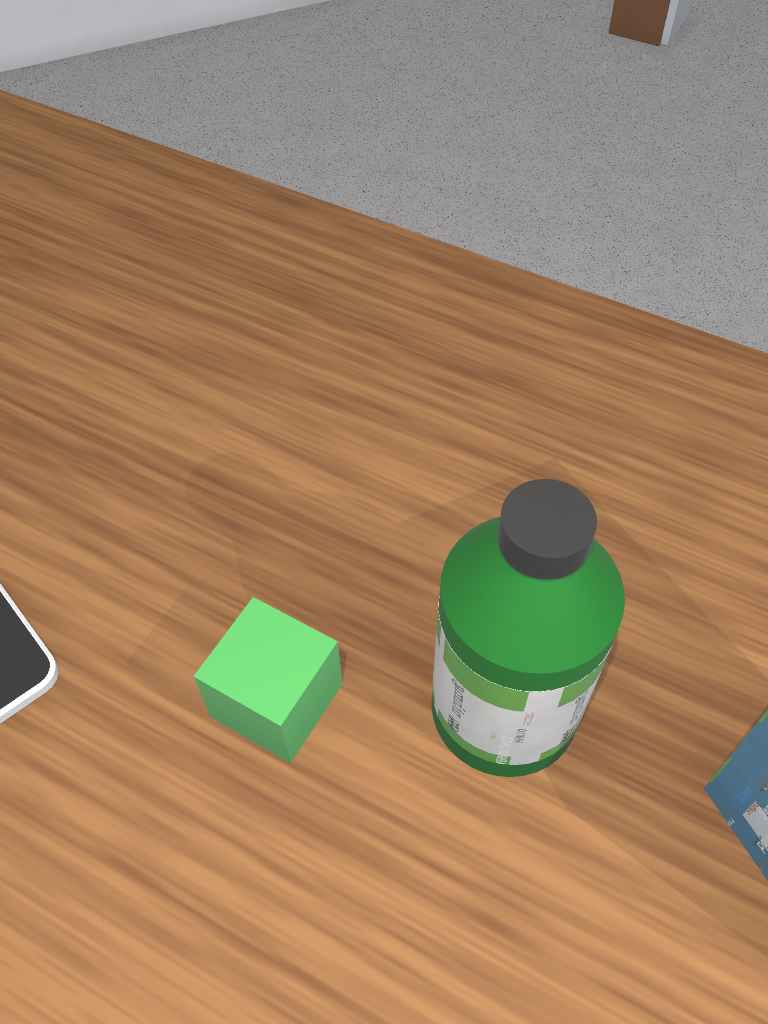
Compute the depth of the point at (698, 961) in camera coordinates. No need to be exact. Answer: Close to 359 millimetres.
I want to know how far the cube @ (270, 679) is from the camera. No need to be exact. Answer: The camera is 381 millimetres from the cube @ (270, 679).
Less than 660 millimetres from the camera: is that where the bottle @ (523, 630) is? Reply YES or NO. Answer: YES
Which is more close to camera, the point at (499, 771) or the point at (532, 593)? Answer: The closer one is the point at (532, 593).
How much distance separates the camera from the point at (532, 533)? No need to be exact. Answer: Around 293 millimetres.
How far is the cube @ (270, 679) away from the bottle @ (523, 630)? No need to be exact. Answer: Best guess: 119 millimetres.
